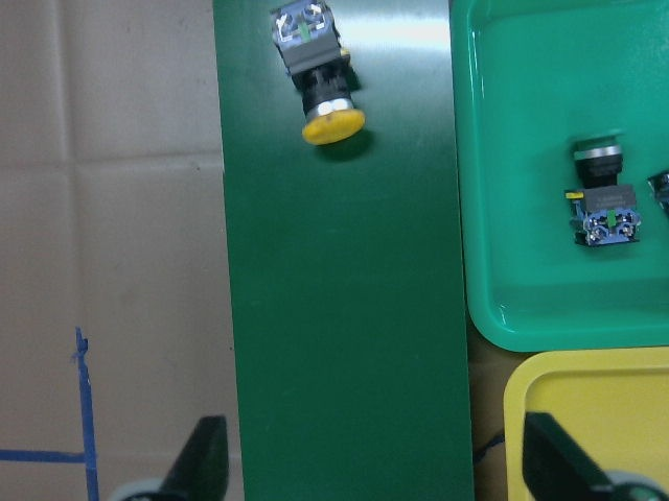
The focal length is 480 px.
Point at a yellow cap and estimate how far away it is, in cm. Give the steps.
Location: (330, 127)
Edge pixels: (303, 137), (364, 116)
Size in pixels = √((364 - 303)² + (137 - 116)²) = 65 px
Actual size ≈ 3.9 cm
Distance = focal length · actual size / size in pixels = 480 · 3.9 / 65 = 28.8 cm
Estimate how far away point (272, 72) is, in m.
0.301
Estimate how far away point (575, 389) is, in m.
0.357
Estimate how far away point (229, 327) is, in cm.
39.1
